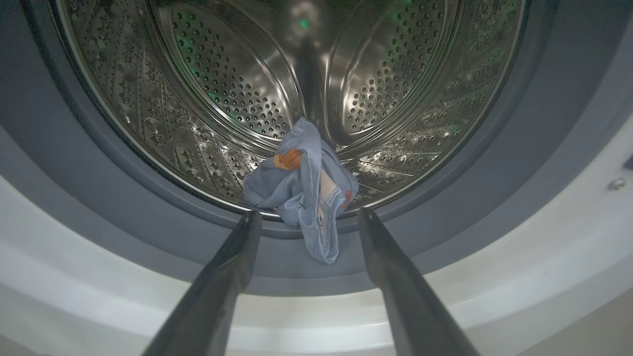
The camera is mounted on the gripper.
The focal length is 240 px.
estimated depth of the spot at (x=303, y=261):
20.0 centimetres.
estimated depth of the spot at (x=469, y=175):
17.3 centimetres.
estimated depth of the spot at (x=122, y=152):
17.9 centimetres.
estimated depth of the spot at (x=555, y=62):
12.0 centimetres.
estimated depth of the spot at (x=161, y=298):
19.5 centimetres.
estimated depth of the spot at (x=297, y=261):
20.1 centimetres.
